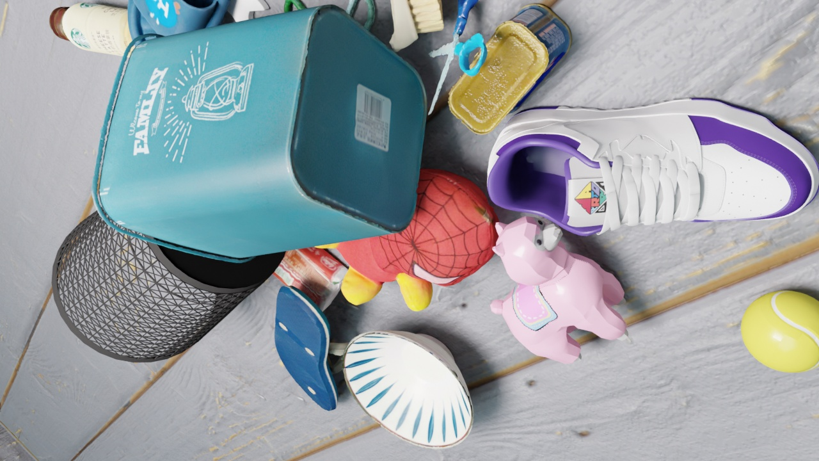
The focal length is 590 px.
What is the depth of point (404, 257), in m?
0.552
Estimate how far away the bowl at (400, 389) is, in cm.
72.4
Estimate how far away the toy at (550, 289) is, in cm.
54.7
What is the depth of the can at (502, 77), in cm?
48.4
